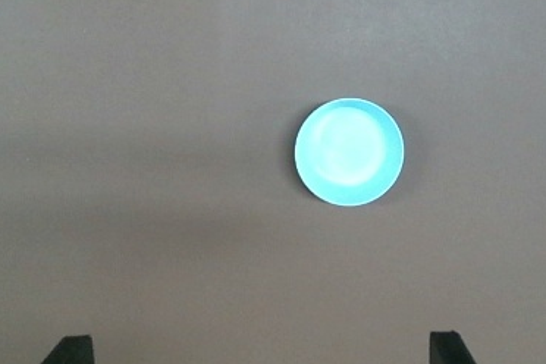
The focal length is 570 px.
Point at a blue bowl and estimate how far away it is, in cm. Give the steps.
Pixel: (349, 155)
Edge pixels: (294, 152), (404, 152)
Size in the image = 404 - 294 = 110 px
Real size ≈ 12.4 cm
Depth = focal length * real size / size in the image = 570 * 12.4 / 110 = 64.3 cm
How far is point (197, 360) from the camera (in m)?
0.702
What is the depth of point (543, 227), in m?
0.683
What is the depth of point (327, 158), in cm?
66.5
